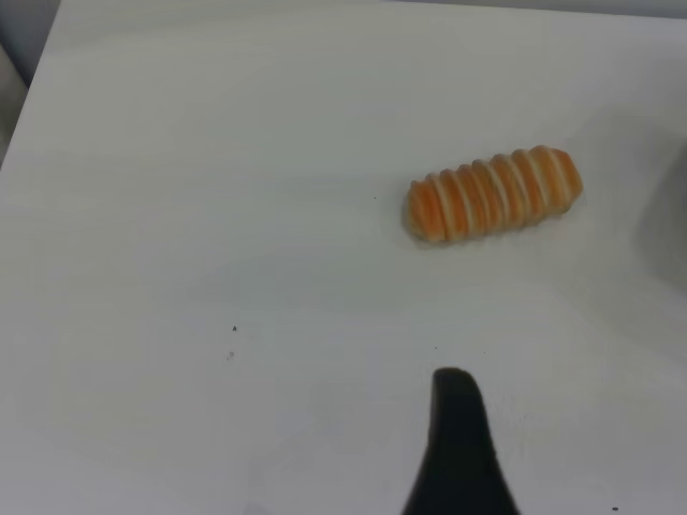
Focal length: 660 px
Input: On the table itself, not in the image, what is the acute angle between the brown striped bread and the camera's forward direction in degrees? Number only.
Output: 69
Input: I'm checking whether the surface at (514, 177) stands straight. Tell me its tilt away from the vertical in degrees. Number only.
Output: 88
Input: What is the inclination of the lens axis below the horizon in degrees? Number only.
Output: 62
